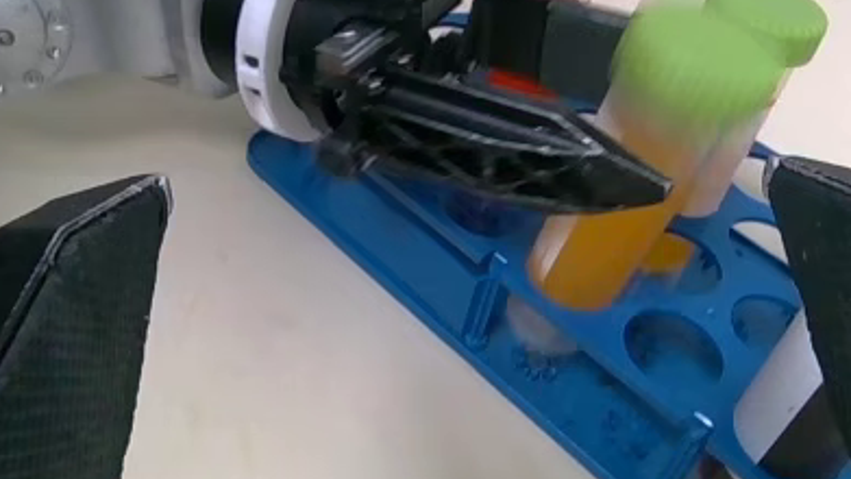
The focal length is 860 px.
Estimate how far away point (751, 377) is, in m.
0.224
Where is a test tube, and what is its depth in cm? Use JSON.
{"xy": [695, 77], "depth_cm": 19.0}
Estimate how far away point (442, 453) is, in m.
0.242
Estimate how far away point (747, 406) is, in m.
0.206
